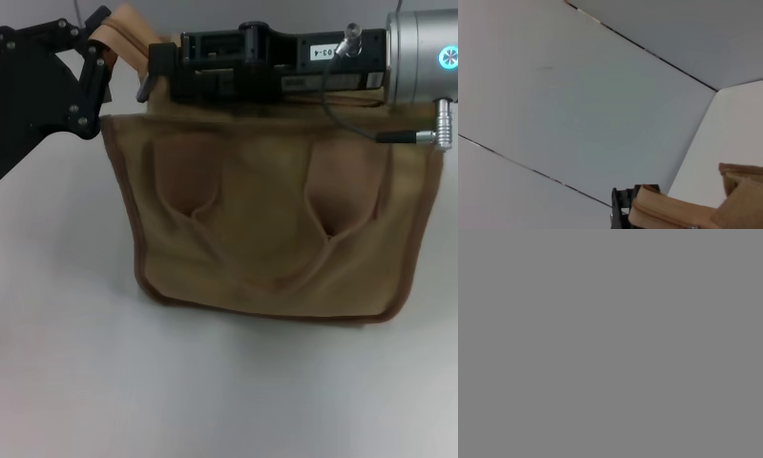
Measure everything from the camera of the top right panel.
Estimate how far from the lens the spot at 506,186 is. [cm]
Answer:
About 69.5 cm
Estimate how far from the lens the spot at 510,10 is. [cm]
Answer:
About 70.2 cm
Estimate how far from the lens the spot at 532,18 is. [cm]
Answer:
About 71.1 cm
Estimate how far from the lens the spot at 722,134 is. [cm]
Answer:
About 66.0 cm
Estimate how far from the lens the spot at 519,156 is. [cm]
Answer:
About 70.1 cm
